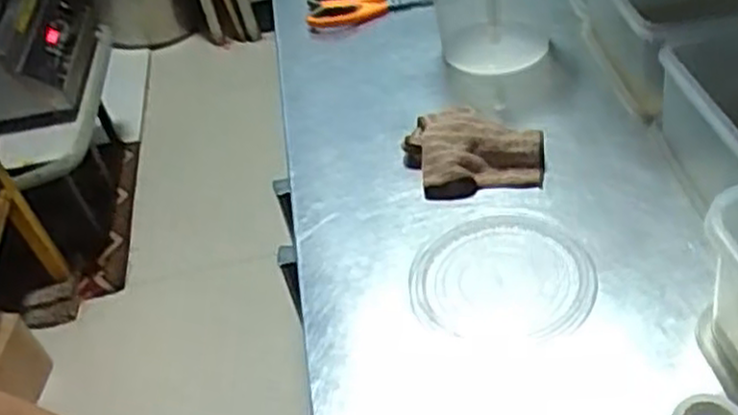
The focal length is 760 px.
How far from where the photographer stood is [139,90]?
251.6 cm

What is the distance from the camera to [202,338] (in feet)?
6.168

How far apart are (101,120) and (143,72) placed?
0.358m

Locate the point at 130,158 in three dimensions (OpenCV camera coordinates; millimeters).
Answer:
(-658, -135, 2274)

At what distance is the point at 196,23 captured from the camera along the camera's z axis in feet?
8.605

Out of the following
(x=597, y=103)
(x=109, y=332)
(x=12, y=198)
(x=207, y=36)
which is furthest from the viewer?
(x=207, y=36)

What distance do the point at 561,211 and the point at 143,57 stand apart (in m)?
2.066

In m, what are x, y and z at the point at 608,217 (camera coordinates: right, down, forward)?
(0.237, 0.010, 0.723)

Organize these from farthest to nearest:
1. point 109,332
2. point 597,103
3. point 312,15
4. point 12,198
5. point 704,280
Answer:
point 109,332, point 12,198, point 312,15, point 597,103, point 704,280

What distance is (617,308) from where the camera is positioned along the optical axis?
2.117 ft

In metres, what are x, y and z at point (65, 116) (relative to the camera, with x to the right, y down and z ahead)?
(-0.653, -0.195, 1.801)

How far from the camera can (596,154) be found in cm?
80.7

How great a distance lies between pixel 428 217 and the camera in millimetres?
770

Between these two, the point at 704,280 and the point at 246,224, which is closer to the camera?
the point at 704,280

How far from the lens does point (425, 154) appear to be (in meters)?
0.811

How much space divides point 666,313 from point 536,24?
1.699ft

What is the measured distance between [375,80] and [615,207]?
14.42 inches

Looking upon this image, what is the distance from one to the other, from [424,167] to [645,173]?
0.762 feet

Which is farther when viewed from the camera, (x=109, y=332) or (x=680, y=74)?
(x=109, y=332)

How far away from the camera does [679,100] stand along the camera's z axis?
704mm

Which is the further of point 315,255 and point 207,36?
point 207,36

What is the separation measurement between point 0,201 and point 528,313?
1370 millimetres

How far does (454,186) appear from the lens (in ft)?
2.529
